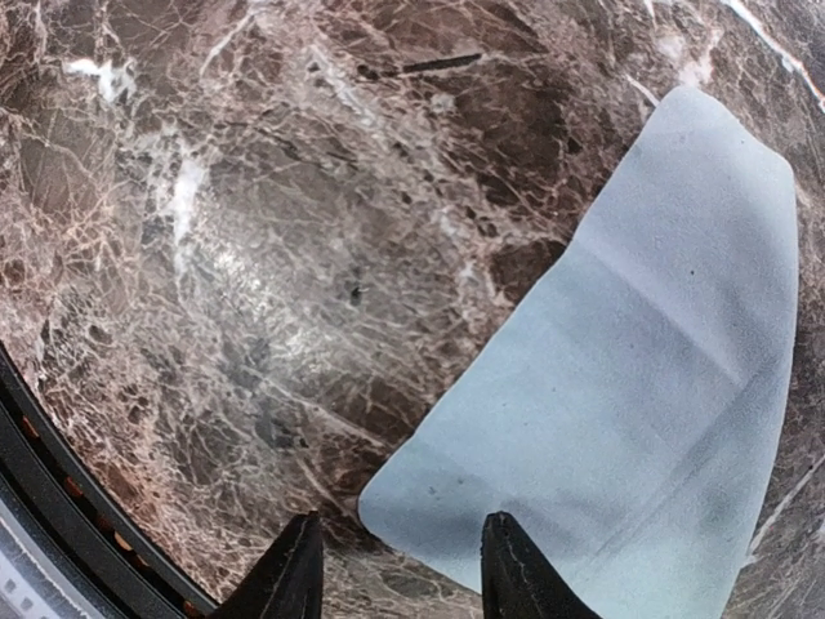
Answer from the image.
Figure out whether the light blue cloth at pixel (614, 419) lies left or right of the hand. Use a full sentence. From the hand's current position, the light blue cloth at pixel (614, 419) is to the right.
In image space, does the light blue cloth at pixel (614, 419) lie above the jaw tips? Yes.
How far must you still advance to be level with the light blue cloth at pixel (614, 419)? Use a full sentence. Along the tool axis, the light blue cloth at pixel (614, 419) sits beyond the tool tip by 1.1 centimetres.
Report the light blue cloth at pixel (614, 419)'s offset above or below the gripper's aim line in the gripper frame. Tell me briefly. Go 2.4 centimetres up.
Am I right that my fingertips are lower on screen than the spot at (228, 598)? No.
